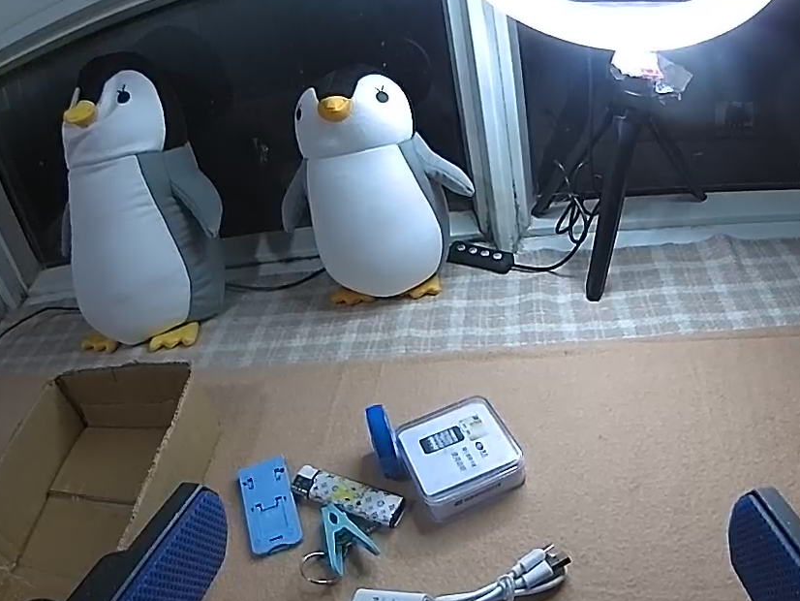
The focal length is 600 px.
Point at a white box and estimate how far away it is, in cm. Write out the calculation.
Position in the image: (461, 456)
Edge pixels: (412, 478), (509, 433)
Size in the image = sqrt((509 - 412)**2 + (478 - 433)**2) = 107 px
Actual size ~ 6.9 cm
Depth = focal length * actual size / size in the image = 600 * 6.9 / 107 = 38.7 cm
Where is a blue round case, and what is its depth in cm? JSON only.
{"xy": [384, 436], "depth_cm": 37.2}
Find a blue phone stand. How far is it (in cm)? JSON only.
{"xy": [262, 505], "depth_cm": 38.2}
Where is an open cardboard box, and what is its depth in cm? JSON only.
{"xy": [87, 478], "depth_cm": 41.1}
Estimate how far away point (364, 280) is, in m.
0.54
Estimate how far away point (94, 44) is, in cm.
51.5
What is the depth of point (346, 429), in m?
0.44
